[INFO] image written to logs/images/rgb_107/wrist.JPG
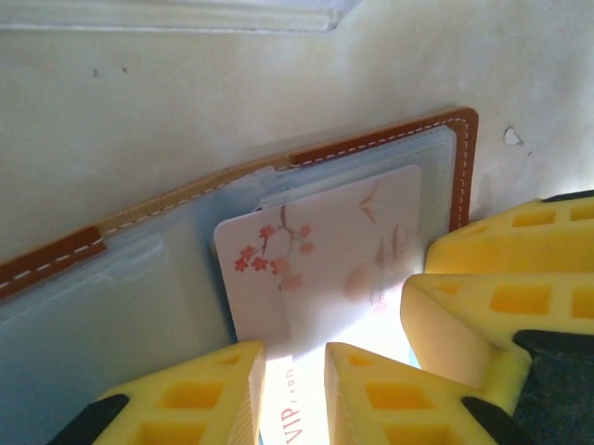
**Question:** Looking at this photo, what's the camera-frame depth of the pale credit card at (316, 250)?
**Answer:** 8.9 centimeters.

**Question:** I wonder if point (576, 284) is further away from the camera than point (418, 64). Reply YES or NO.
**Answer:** NO.

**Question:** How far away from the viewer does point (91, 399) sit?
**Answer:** 7.9 centimeters.

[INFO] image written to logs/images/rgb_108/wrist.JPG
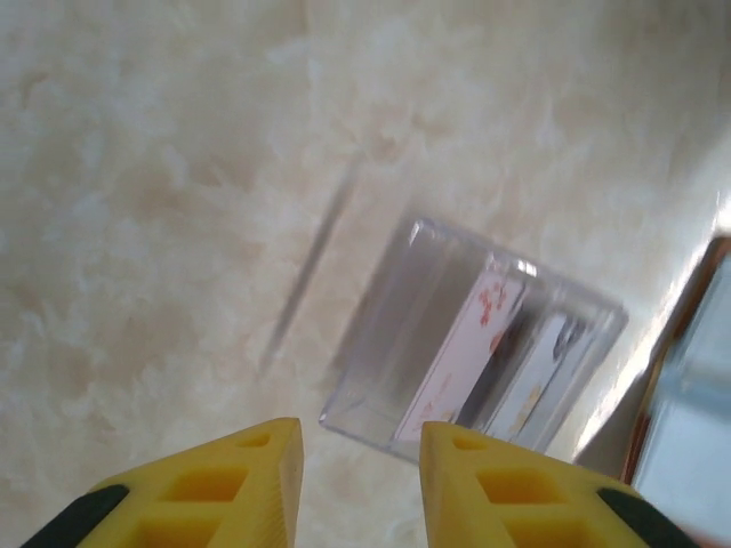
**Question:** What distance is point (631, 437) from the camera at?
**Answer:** 22.8 centimeters.

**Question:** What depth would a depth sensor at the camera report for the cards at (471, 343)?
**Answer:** 20.2 centimeters.

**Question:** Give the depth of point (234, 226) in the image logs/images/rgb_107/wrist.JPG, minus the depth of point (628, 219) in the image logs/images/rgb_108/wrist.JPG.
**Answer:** -14.9 centimeters.

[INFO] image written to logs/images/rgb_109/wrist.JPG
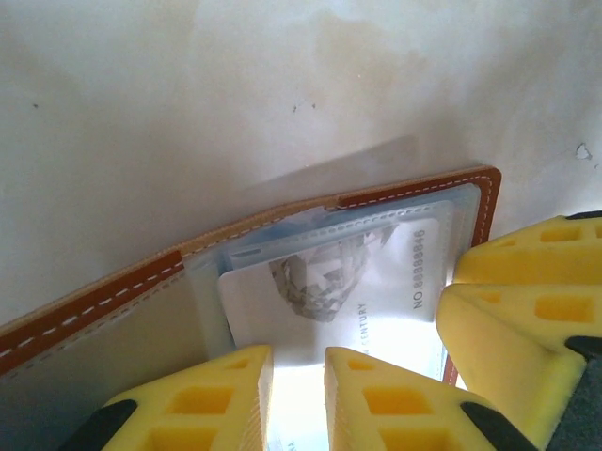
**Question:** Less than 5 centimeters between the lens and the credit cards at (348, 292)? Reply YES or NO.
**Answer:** NO.

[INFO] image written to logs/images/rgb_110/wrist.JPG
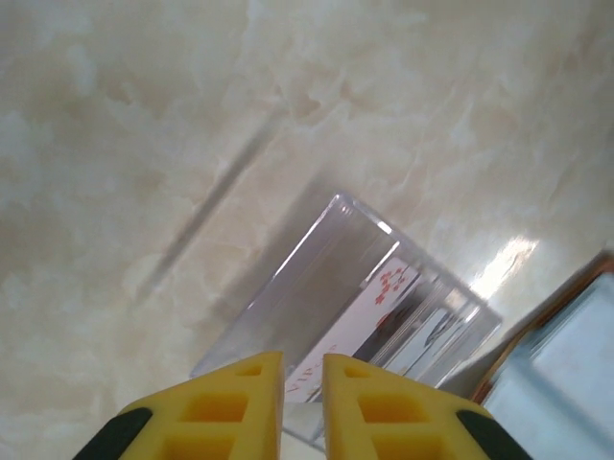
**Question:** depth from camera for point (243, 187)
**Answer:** 20.8 centimeters.

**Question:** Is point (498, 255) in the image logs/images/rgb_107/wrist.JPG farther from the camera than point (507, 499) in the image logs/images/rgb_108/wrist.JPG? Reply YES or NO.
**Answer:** YES.

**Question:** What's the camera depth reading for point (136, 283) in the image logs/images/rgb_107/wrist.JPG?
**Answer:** 7.6 centimeters.

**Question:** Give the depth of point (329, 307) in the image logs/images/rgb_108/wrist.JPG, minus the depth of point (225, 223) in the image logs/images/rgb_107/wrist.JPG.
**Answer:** 18.2 centimeters.

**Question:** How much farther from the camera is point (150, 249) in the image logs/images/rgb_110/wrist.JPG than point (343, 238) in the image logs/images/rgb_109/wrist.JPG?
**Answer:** 12.6 centimeters.

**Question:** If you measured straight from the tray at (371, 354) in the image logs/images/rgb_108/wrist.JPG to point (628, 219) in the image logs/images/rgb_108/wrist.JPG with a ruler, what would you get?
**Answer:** 15.2 centimeters.

